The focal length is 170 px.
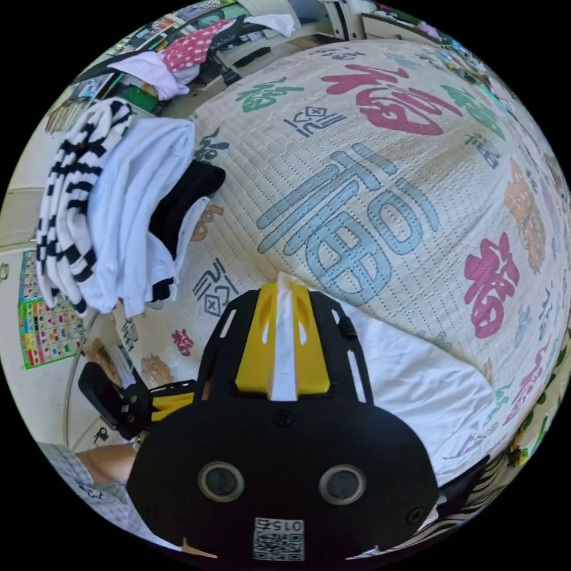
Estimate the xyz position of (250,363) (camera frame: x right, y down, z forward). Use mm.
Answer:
(-14, 31, 66)

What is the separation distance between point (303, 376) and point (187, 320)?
18.0cm

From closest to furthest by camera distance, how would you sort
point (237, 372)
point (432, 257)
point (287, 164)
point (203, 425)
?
1. point (203, 425)
2. point (237, 372)
3. point (432, 257)
4. point (287, 164)

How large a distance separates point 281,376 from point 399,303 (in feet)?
0.419

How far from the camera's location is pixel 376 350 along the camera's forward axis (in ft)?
0.413

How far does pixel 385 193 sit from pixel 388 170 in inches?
1.00

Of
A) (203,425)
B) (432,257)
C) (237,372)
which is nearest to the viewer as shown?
(203,425)

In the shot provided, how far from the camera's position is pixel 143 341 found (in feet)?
0.776

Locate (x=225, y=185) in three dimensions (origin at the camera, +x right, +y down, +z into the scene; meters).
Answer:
(-0.062, -0.110, 0.154)

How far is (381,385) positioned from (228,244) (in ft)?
0.659

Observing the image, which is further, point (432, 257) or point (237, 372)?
point (432, 257)

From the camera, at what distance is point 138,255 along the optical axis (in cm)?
10.4

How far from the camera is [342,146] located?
4.58 inches

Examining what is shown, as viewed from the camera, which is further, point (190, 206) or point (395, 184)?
point (190, 206)

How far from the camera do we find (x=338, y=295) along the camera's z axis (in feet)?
0.433

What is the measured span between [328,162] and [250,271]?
0.406 feet

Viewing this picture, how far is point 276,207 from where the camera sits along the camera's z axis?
14.0 centimetres

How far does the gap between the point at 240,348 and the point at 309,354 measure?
0.031 metres

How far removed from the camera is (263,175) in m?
0.141

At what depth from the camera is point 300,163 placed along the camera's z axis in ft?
0.424

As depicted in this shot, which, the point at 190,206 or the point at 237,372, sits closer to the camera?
the point at 237,372

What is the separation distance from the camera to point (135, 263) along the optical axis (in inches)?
4.09

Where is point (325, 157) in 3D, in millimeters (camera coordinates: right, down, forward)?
(38, -118, 122)
